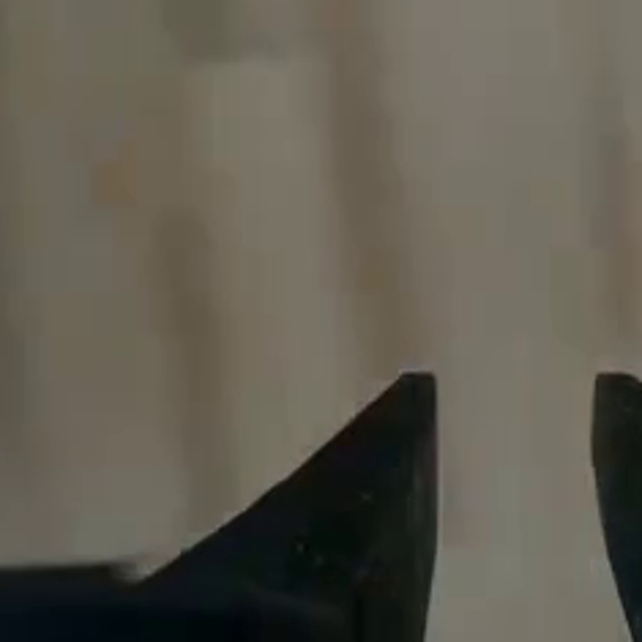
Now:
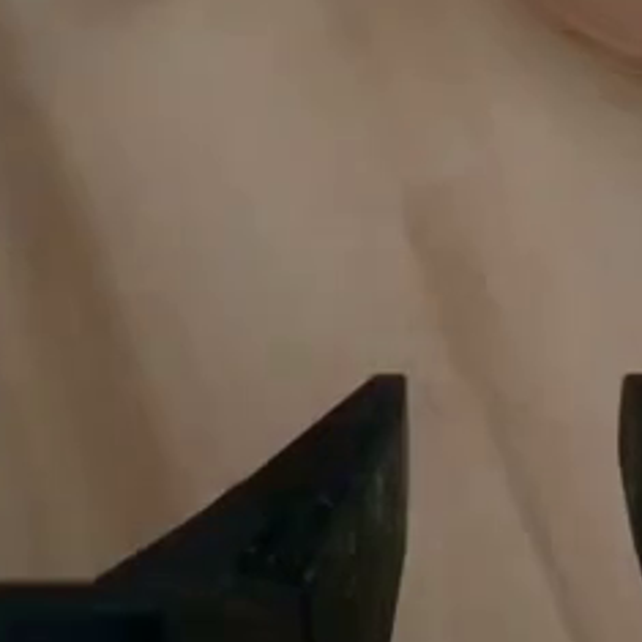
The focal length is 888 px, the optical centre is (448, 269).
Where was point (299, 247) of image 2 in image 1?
out of view
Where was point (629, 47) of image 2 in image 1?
out of view
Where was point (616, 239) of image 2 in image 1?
out of view
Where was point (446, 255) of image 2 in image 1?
out of view
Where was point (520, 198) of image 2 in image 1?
out of view
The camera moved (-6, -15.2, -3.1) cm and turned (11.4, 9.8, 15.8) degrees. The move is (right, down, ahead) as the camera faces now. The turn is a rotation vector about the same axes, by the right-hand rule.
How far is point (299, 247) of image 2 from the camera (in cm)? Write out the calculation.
In image 1: out of view, so can't triangulate
Depth ≈ 33.6 cm
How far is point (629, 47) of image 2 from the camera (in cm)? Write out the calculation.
In image 1: out of view, so can't triangulate
Depth ≈ 35.0 cm
